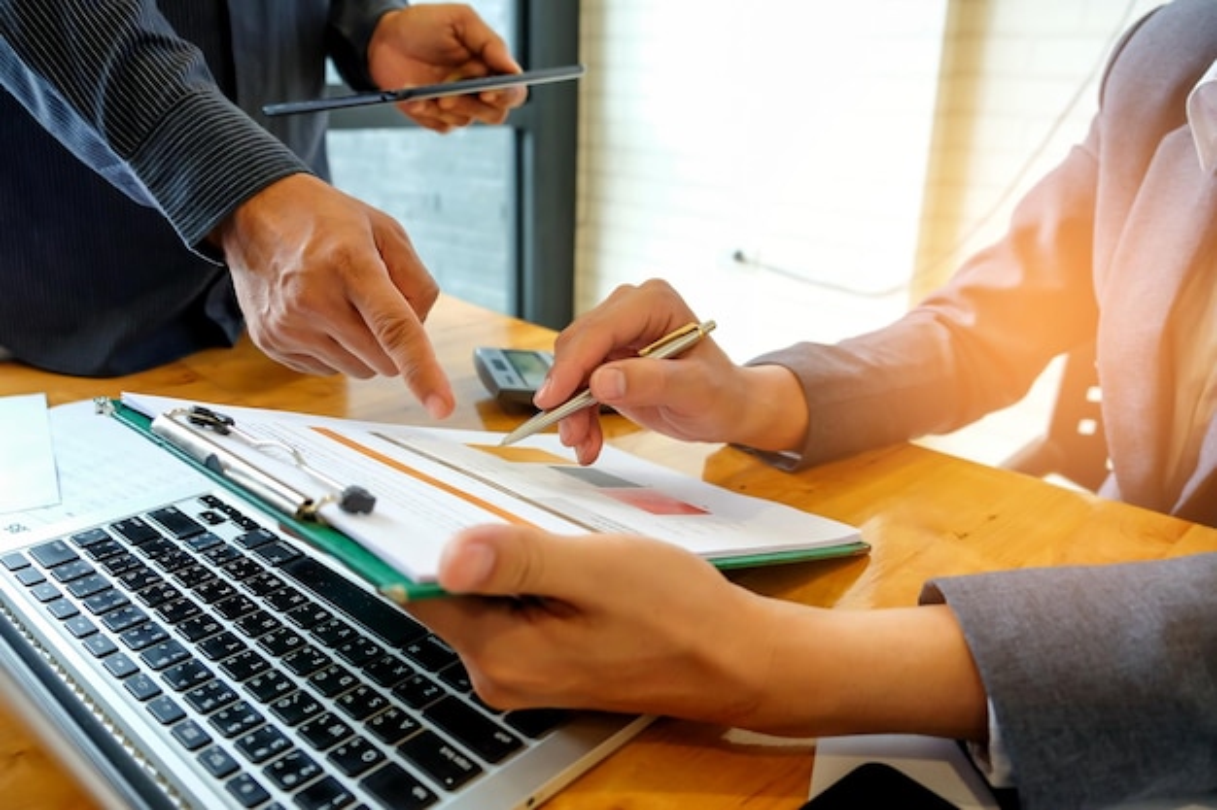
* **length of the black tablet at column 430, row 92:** 22.7cm
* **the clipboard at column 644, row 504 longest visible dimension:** 37.6cm
